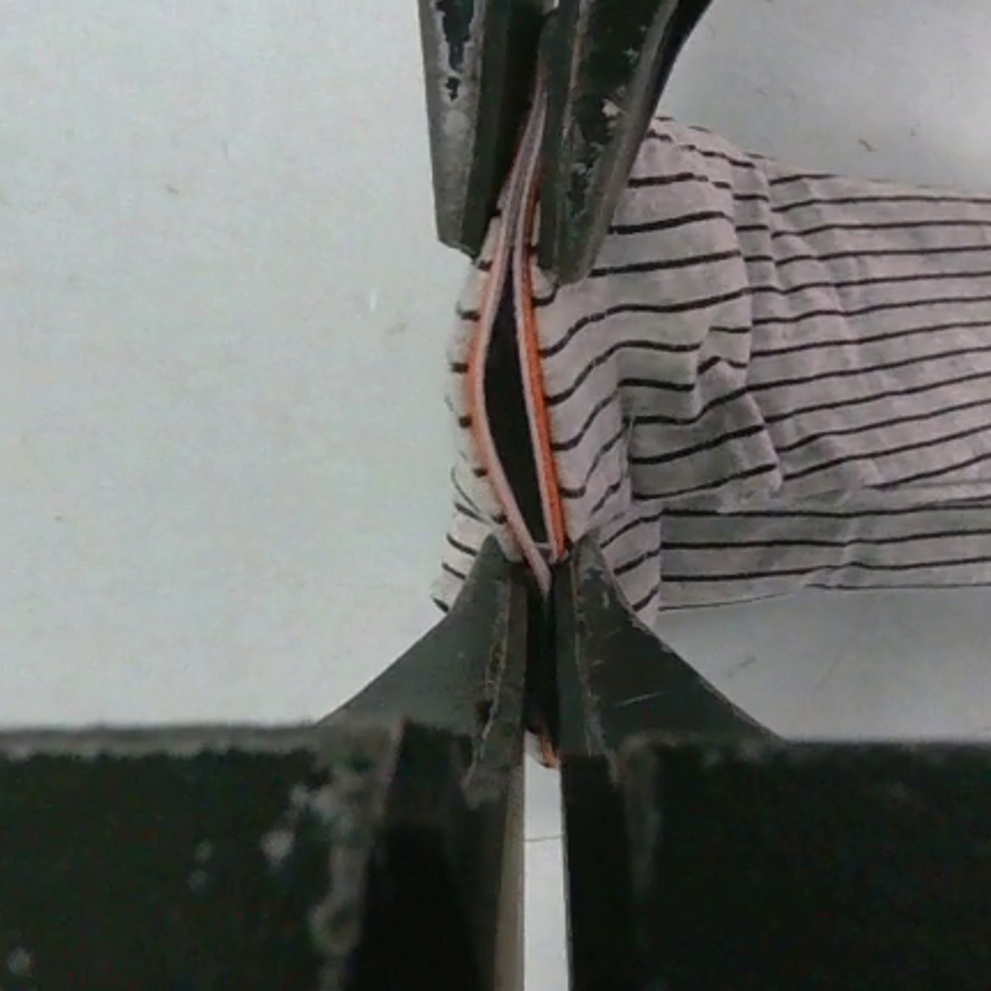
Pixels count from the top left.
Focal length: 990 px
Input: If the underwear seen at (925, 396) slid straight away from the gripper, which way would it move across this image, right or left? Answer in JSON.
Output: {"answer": "right"}
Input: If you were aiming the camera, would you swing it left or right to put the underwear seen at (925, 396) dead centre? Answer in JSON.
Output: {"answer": "right"}
